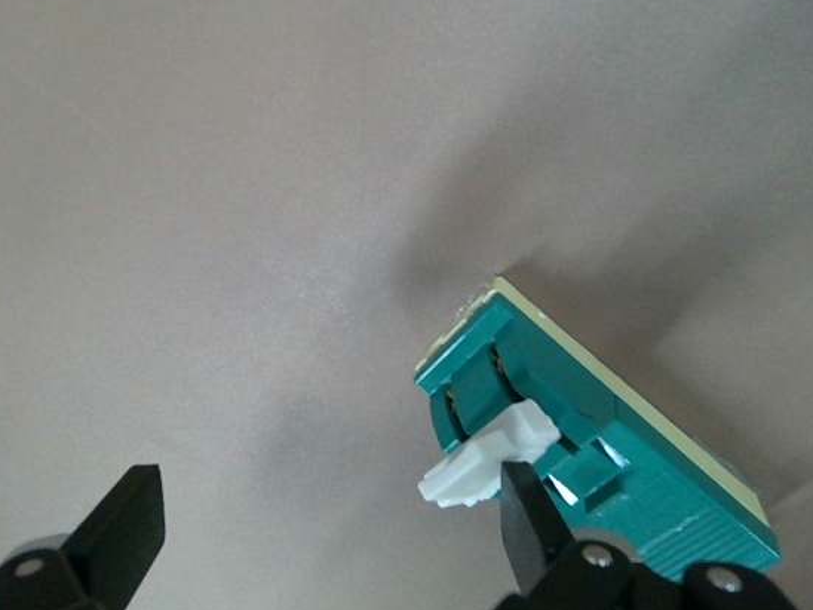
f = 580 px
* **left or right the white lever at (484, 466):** Right.
